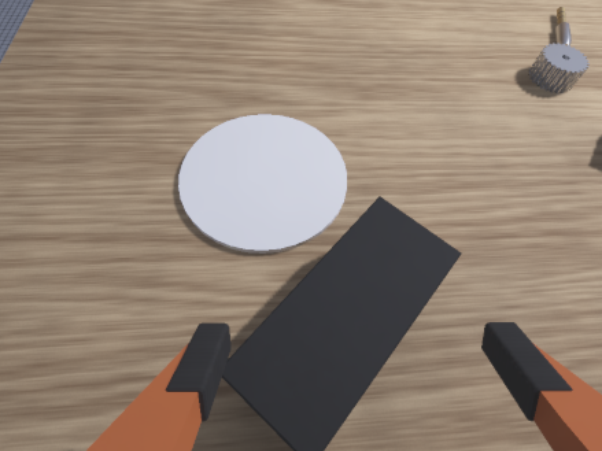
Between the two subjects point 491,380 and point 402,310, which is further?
point 491,380

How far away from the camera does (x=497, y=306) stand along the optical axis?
19.4 centimetres

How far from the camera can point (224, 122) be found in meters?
0.25

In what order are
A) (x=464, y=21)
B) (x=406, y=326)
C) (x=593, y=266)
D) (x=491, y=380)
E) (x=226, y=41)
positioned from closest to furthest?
1. (x=406, y=326)
2. (x=491, y=380)
3. (x=593, y=266)
4. (x=226, y=41)
5. (x=464, y=21)

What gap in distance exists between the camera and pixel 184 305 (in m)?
0.19

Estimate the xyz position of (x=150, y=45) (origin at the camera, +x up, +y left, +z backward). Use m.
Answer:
(0.138, 0.115, -0.285)

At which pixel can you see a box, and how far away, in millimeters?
(339, 328), 145 millimeters

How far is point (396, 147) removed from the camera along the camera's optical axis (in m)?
0.24

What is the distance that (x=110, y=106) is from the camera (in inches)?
9.94

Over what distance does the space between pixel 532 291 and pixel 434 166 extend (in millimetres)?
93

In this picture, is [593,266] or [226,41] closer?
[593,266]

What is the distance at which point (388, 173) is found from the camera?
0.767 ft

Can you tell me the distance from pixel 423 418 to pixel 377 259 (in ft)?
0.25

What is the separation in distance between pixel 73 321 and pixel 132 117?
135 mm

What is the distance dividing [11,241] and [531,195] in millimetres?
301

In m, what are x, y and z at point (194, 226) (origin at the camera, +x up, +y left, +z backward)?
(-0.001, 0.060, -0.210)

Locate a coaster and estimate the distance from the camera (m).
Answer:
(262,184), 0.221 m

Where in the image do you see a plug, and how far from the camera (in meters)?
(562, 28), 0.304 meters

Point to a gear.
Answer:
[558,67]

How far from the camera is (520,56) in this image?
29.8cm

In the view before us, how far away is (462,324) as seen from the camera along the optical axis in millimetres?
189
